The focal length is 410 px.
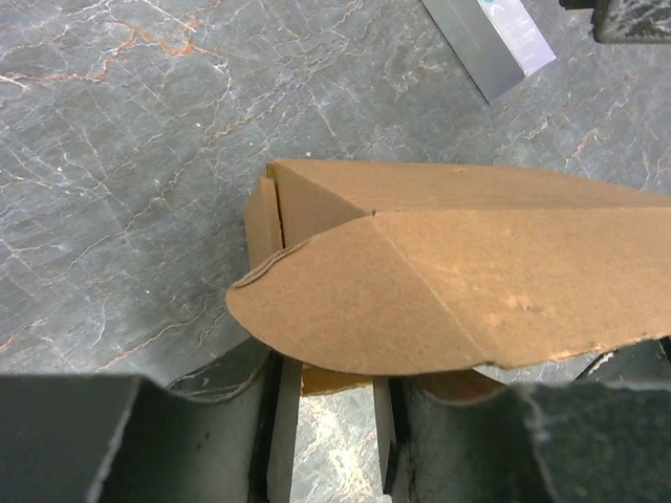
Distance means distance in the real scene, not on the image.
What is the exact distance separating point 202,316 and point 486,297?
15.5cm

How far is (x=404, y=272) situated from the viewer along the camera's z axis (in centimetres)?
8.3

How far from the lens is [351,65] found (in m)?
0.271

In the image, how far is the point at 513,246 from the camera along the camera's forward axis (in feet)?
0.323

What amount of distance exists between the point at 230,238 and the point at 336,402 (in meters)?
0.104

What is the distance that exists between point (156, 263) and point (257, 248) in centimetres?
5.0

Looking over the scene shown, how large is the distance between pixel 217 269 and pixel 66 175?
8.1 centimetres

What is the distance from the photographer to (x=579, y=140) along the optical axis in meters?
0.360

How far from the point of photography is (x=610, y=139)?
0.381 m

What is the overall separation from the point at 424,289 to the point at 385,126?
0.700 feet

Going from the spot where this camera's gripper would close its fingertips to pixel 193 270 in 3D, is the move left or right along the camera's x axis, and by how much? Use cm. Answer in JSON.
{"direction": "left", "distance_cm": 7.1}

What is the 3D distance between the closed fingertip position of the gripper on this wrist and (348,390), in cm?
9.4

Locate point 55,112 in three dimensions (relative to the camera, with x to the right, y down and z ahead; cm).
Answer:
(-13.6, -6.6, 19.2)

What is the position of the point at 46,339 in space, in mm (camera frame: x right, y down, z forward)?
(-126, 37, 173)

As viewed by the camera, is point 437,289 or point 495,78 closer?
point 437,289

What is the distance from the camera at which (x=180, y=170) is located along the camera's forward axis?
8.31 inches

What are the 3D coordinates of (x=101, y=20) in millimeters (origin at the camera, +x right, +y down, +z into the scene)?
(-124, -120, 210)

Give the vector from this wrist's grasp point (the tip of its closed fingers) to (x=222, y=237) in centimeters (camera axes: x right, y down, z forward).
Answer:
(-5.9, -2.7, 6.4)

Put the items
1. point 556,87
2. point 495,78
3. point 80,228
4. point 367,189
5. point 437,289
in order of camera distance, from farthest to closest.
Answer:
point 556,87 → point 495,78 → point 80,228 → point 367,189 → point 437,289

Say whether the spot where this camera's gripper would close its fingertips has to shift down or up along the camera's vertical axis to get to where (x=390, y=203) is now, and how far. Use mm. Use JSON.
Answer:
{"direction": "up", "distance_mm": 32}

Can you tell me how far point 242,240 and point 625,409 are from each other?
200mm

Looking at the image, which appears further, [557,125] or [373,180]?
[557,125]

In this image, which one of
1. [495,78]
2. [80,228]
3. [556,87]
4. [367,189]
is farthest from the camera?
[556,87]

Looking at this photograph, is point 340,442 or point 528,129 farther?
point 528,129

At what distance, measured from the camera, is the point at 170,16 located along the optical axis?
0.741 feet

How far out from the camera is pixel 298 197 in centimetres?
15.2

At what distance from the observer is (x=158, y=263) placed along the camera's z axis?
19.8 centimetres
